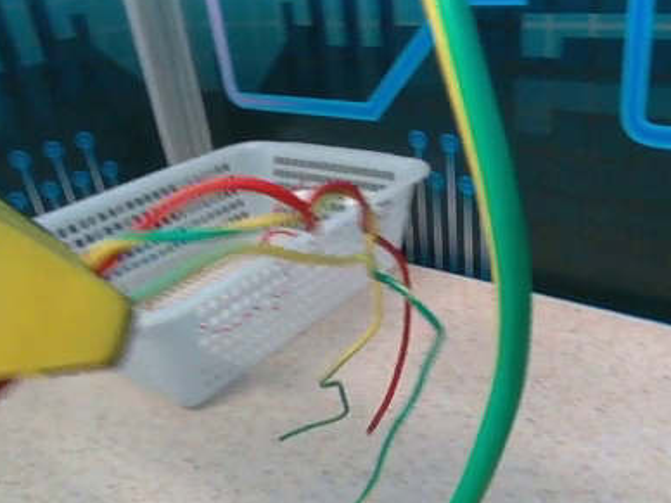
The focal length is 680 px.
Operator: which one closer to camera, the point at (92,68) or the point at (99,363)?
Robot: The point at (99,363).
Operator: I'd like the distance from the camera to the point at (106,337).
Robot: 14.5 cm.
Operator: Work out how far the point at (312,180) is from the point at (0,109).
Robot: 31.4 cm.
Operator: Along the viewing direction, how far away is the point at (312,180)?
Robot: 75.5 cm.
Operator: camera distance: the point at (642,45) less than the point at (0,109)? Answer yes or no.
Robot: Yes.
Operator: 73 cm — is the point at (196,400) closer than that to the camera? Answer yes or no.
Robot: Yes.
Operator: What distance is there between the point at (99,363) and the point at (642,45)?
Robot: 48.1 cm.
